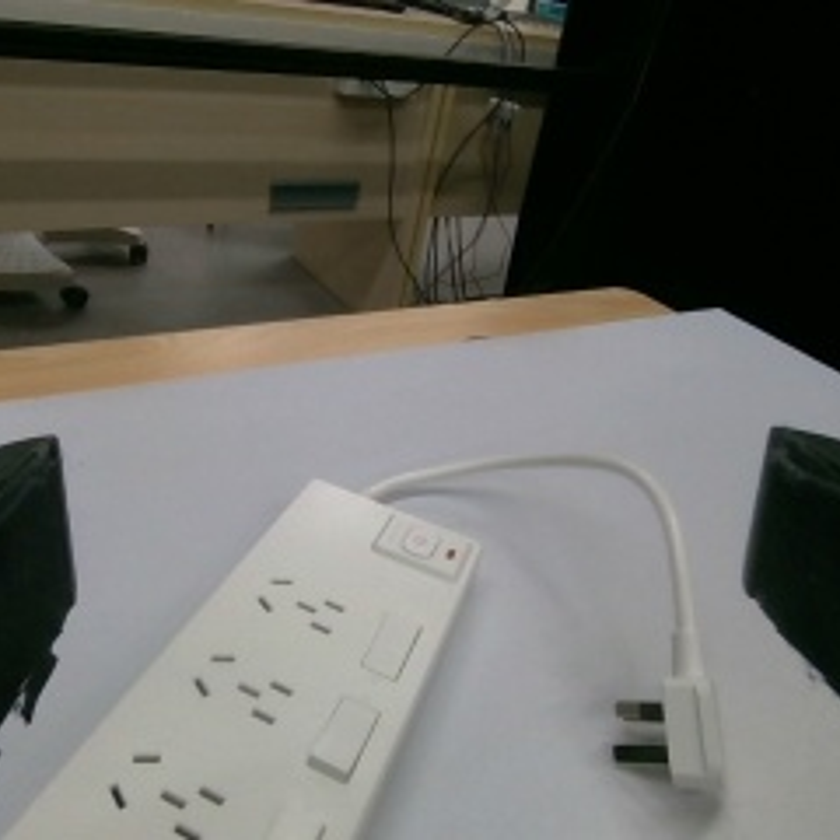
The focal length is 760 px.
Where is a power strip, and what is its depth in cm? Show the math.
Location: (239, 750)
Edge pixels: (176, 634), (374, 801)
Apparent span = √((374 - 176)² + (801 - 634)²) = 259 px
Actual span ≈ 8.8 cm
Depth = focal length · actual span / apparent span = 760 · 8.8 / 259 = 25.8 cm
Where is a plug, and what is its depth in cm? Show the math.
Location: (687, 712)
Edge pixels: (668, 680), (668, 768)
Apparent span = 768 - 680 = 88 px
Actual span ≈ 2.8 cm
Depth = focal length · actual span / apparent span = 760 · 2.8 / 88 = 24.2 cm
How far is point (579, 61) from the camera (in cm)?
145.5
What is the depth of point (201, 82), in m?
1.37
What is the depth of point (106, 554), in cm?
33.2
